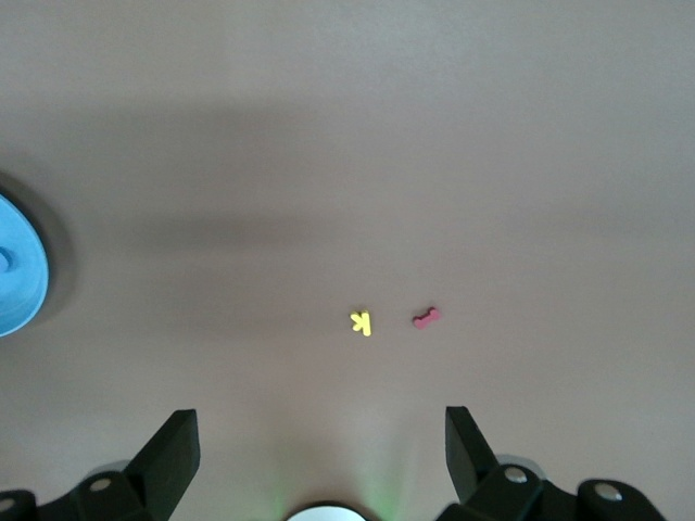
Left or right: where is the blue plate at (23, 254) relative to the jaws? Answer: Left!
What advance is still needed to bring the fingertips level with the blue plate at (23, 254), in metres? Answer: Approx. 0.292 m.
